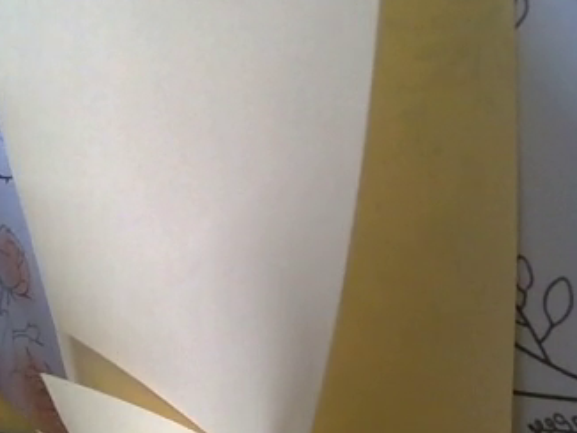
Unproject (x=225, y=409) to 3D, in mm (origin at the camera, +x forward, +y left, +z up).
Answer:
(107, 10, -30)

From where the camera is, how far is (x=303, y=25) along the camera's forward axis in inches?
3.01

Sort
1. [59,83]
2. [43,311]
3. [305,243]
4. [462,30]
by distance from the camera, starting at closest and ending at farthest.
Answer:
1. [462,30]
2. [305,243]
3. [59,83]
4. [43,311]

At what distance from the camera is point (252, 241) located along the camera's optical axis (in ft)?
0.301

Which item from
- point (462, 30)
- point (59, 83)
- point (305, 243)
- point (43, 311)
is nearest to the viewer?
point (462, 30)

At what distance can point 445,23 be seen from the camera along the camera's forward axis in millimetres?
65

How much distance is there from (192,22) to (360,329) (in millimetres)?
44

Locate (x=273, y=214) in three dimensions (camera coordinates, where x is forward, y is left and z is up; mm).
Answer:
(88, 2, 0)

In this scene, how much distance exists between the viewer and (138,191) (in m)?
0.108

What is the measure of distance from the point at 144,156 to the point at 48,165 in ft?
0.105

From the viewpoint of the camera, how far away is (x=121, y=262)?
11.8 centimetres

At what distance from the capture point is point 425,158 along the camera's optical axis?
7.0cm

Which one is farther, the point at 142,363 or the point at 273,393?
the point at 142,363

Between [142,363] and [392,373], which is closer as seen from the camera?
[392,373]

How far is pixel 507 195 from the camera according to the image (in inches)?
2.57

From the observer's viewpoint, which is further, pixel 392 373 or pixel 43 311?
pixel 43 311

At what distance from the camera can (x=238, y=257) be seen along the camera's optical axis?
95 mm

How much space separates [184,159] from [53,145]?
38mm

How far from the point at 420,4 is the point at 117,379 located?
0.094 m

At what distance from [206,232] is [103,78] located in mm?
30

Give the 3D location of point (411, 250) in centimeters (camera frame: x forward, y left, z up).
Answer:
(7.4, -1.3, -0.4)

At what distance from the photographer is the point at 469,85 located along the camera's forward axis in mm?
65

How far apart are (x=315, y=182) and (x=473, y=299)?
0.074 feet
